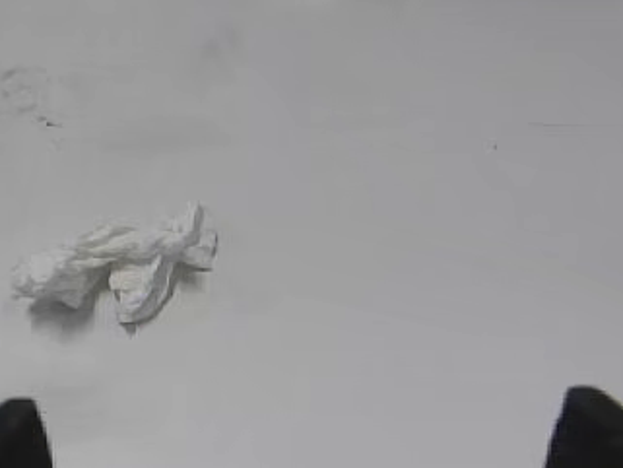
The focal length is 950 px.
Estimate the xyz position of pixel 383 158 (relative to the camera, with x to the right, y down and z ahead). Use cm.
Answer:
(3.4, -3.6, 44.9)

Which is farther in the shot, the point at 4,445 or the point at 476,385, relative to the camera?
the point at 476,385

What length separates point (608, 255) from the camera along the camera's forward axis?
41.5cm

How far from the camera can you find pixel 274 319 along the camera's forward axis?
0.387 metres

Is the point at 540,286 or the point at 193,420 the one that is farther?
the point at 540,286

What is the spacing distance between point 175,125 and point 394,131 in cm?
10.5

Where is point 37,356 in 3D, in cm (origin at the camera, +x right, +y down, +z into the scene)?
(-10.7, 4.8, 37.2)

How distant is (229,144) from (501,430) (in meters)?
0.186

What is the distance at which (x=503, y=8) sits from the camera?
20.72 inches

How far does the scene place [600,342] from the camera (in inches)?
15.16

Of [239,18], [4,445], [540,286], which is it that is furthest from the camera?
[239,18]

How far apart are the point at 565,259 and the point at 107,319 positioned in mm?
196

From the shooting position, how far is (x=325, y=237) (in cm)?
41.6

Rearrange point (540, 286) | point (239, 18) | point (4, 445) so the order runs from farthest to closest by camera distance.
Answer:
point (239, 18), point (540, 286), point (4, 445)

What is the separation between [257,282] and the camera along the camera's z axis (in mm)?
398

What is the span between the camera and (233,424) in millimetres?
355

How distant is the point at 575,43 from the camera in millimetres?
508

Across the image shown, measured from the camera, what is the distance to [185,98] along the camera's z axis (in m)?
0.472

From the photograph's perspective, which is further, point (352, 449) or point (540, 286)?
point (540, 286)

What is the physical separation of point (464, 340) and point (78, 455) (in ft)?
0.513

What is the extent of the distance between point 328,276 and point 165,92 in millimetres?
138

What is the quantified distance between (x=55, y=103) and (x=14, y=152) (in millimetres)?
36

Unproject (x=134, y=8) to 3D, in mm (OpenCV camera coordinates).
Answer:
(-94, -120, 517)
